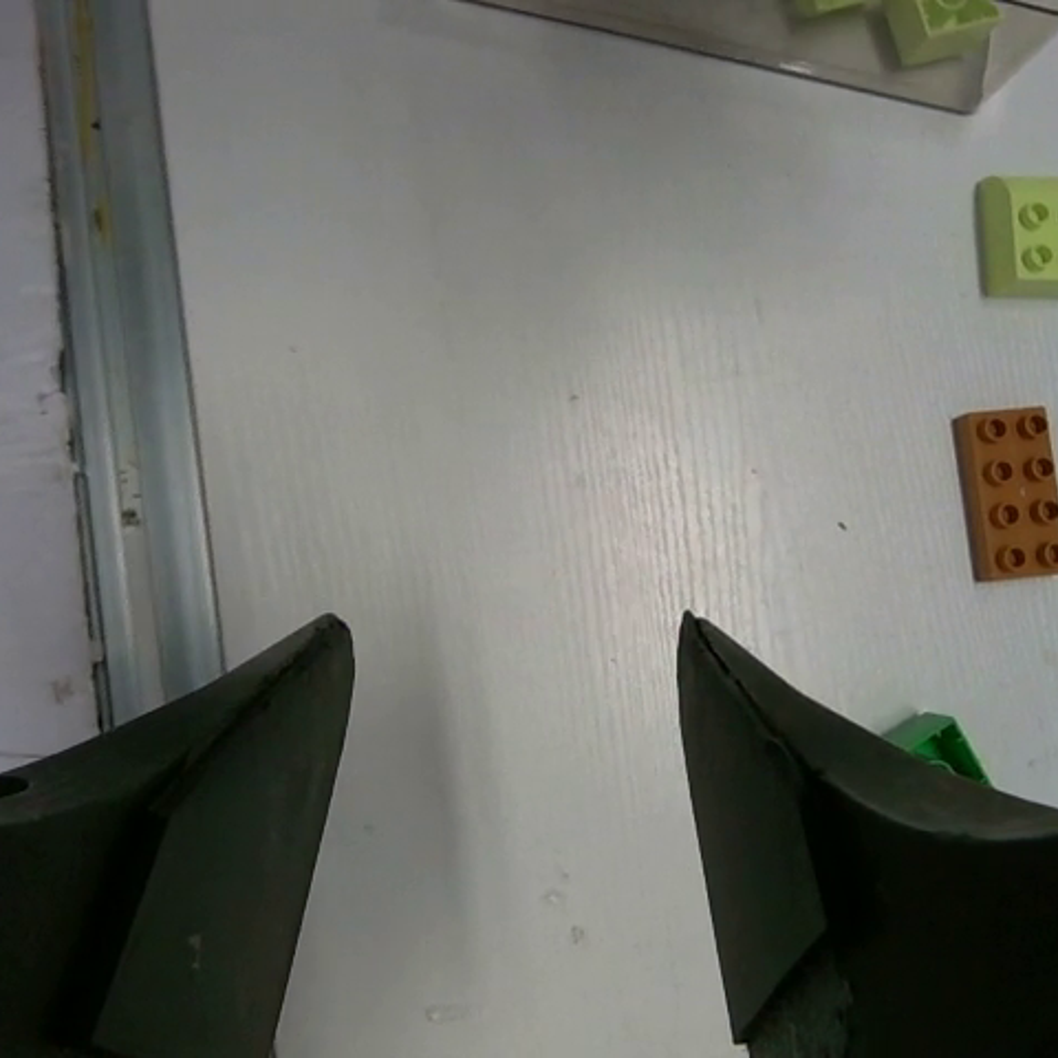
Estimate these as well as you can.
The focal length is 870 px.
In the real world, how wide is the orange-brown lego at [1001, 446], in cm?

3.3 centimetres

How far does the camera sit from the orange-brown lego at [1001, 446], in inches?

12.6 inches

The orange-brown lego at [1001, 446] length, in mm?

62 millimetres

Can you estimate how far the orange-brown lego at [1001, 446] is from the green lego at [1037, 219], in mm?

84 millimetres

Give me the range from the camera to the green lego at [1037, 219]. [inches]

12.4 inches

